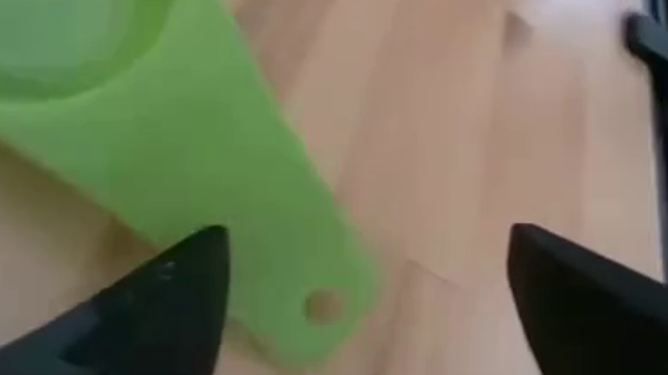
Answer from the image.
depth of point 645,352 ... 0.070 meters
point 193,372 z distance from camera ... 0.091 meters
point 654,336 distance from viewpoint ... 0.069 meters
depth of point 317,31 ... 0.170 meters
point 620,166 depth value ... 0.235 meters
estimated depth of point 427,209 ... 0.167 meters
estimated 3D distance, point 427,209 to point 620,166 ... 0.112 meters
